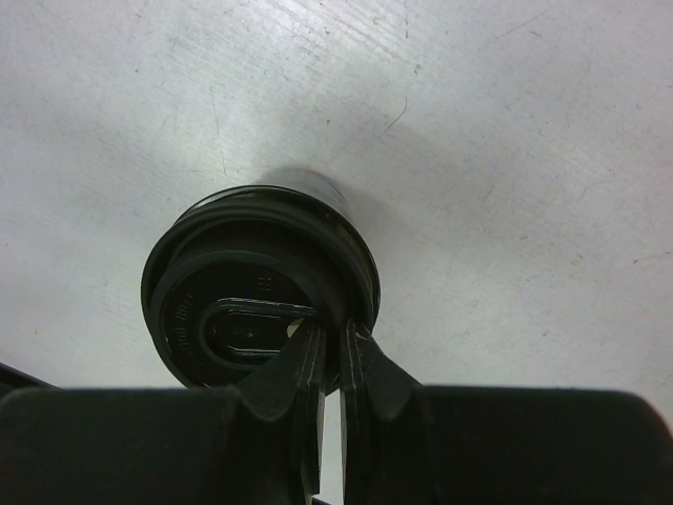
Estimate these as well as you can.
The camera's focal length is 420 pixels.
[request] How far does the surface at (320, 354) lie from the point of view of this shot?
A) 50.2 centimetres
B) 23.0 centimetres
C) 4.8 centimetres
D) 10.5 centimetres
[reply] D)
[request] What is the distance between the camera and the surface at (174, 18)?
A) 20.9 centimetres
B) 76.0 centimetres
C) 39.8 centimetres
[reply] A)
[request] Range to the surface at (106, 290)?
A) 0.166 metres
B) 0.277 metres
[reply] B)
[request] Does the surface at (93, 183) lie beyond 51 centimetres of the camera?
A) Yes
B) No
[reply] B)
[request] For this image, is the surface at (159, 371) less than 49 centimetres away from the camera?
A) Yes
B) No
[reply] A)
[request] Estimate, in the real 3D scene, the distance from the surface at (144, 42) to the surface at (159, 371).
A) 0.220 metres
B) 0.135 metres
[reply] A)
